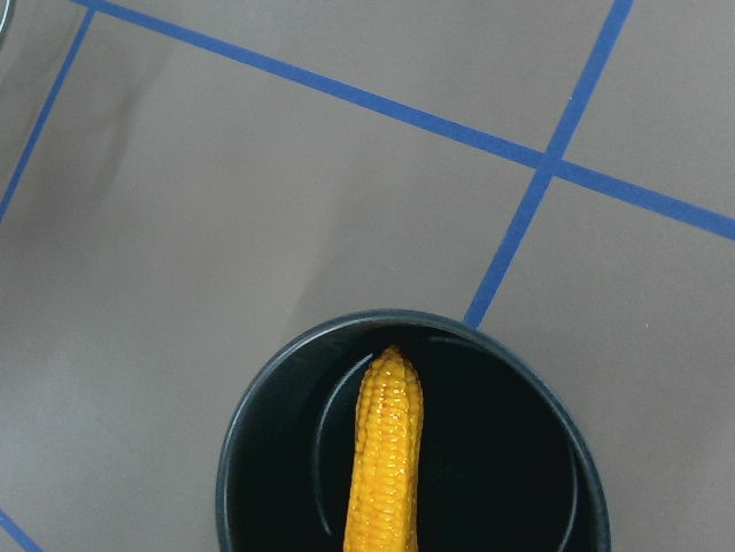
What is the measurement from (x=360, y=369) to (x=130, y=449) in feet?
0.617

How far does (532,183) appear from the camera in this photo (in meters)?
0.303

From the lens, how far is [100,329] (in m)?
0.402

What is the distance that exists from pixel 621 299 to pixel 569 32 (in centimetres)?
15.6

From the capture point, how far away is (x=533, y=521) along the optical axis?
27.8 centimetres

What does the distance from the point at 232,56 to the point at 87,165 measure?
150mm

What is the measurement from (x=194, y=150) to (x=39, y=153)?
0.529 feet

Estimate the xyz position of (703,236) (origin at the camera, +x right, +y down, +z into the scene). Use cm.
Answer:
(17.2, -1.9, 27.0)

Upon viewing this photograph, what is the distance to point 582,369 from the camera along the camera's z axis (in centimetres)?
28.3

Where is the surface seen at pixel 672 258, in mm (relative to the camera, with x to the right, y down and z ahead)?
(158, -8, 274)

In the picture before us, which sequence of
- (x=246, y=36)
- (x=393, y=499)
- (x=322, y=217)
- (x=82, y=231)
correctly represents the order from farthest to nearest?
(x=82, y=231)
(x=246, y=36)
(x=322, y=217)
(x=393, y=499)

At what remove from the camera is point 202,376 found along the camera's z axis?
14.38 inches

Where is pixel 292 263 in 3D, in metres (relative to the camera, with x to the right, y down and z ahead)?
(-0.050, -0.007, 0.351)

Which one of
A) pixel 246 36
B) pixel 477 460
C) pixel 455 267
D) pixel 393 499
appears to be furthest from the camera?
pixel 246 36

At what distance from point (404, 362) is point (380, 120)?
0.517ft

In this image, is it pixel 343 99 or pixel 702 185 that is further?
pixel 343 99

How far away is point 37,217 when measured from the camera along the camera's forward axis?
43.9cm

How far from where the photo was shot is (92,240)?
0.415 meters

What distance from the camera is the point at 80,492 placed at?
1.281ft

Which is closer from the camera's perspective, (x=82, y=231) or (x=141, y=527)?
(x=141, y=527)

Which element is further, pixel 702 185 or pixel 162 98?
pixel 162 98

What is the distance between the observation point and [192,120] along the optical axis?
39.4 cm

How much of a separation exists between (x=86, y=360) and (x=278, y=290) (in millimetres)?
172
